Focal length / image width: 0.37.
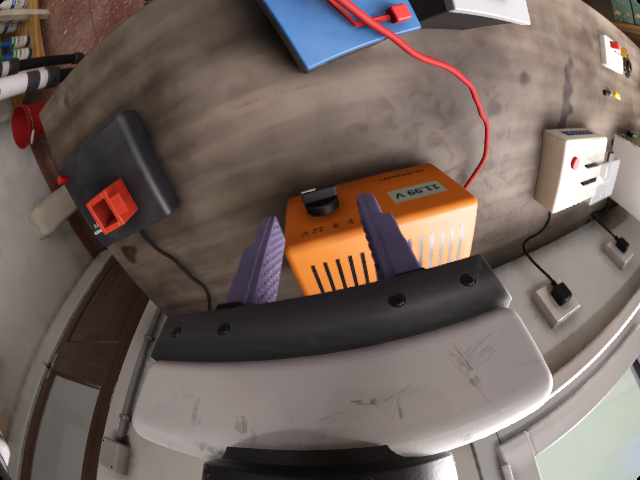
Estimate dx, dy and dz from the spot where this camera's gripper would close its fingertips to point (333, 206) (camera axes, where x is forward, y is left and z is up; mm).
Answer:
(83, -14, 20)

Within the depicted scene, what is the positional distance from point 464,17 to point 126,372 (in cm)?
94.3

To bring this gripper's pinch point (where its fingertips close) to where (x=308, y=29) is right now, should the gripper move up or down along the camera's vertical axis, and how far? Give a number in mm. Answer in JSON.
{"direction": "up", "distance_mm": 118}

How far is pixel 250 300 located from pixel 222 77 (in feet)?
0.799

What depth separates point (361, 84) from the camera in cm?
22.4

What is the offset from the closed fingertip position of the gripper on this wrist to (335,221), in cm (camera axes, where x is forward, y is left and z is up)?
(7.4, -1.5, 0.4)

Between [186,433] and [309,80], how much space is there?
0.930 feet

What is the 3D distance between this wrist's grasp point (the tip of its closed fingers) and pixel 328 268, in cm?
8.7

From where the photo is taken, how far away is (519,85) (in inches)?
8.29

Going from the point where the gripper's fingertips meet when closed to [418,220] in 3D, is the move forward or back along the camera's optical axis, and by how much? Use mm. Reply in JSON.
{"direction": "forward", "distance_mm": 53}

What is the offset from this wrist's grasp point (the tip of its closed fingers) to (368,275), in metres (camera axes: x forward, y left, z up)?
(0.087, -0.050, -0.050)

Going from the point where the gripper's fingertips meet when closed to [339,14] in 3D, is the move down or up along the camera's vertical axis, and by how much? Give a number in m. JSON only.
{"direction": "up", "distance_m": 0.128}

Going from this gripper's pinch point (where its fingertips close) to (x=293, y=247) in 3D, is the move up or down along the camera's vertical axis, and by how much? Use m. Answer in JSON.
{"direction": "down", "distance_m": 0.020}

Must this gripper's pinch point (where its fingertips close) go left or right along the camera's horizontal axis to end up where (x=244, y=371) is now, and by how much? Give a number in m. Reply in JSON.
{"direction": "left", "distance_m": 0.018}

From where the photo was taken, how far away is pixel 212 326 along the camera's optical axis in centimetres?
6.6

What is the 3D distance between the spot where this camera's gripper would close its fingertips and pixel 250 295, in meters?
0.074

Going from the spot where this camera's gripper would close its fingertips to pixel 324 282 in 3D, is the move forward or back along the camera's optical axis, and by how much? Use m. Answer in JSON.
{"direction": "forward", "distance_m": 0.087}

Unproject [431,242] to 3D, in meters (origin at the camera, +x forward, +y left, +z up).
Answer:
(0.221, -0.111, -0.002)

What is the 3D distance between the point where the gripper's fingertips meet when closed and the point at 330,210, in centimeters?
8.5

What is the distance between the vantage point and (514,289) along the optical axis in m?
0.380
